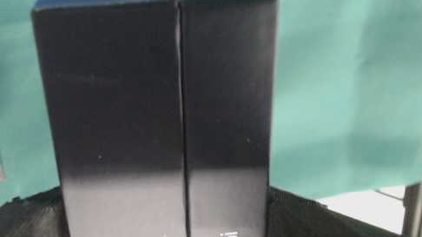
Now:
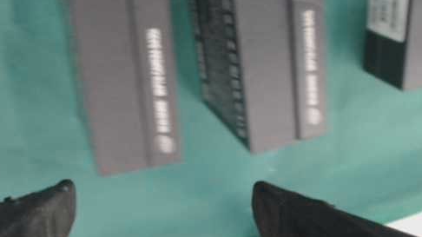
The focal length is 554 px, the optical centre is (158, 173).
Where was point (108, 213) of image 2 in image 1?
out of view
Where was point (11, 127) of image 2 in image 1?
out of view
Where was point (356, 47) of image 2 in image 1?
hidden
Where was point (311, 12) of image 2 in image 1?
out of view
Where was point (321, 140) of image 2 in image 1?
hidden
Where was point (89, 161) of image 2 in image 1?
out of view
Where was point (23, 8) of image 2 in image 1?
out of view
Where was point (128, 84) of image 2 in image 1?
out of view
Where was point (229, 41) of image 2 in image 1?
out of view
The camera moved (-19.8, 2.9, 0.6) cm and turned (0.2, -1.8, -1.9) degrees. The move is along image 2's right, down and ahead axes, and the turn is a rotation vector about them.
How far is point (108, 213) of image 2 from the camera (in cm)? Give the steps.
Match in image 1: out of view, so can't triangulate
Estimated depth ≈ 44.0 cm
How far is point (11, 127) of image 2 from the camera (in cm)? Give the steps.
Match in image 1: out of view, so can't triangulate
Estimated depth ≈ 38.5 cm
